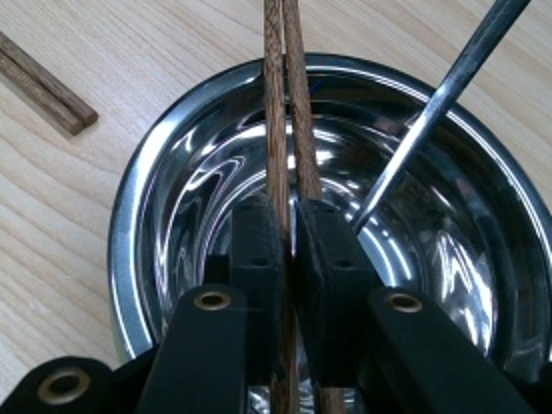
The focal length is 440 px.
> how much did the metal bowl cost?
I can't tell its price from a photo.
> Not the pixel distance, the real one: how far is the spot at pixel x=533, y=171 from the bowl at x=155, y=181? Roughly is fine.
19 centimetres.
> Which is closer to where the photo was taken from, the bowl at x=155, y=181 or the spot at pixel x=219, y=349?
The spot at pixel x=219, y=349.
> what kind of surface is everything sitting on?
It's a light surface with a wood-grain look.
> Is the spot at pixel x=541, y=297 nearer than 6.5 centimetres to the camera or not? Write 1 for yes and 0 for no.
0
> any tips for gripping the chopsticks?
Grip them gently but firmly near the middle and keep them aligned so they don't roll or slip.
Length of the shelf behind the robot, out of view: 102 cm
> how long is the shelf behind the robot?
102 cm
